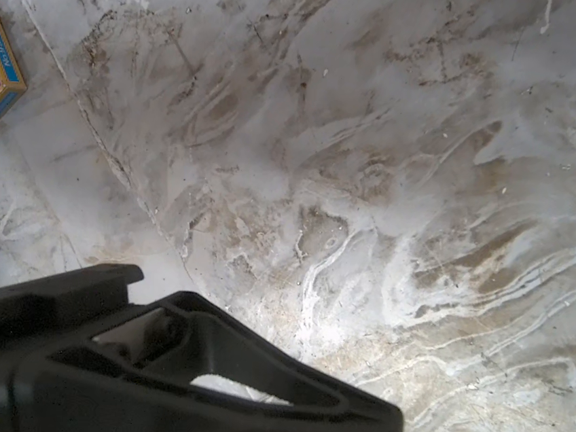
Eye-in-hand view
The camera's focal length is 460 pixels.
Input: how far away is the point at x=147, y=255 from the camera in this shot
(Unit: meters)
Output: 0.351 m.
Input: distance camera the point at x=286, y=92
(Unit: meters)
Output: 0.288 m.
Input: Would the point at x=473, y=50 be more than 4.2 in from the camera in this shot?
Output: Yes.
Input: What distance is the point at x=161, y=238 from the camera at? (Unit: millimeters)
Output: 343 mm.
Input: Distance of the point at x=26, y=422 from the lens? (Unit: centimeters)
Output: 9.3 cm.
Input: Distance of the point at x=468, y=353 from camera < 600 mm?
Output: Yes.
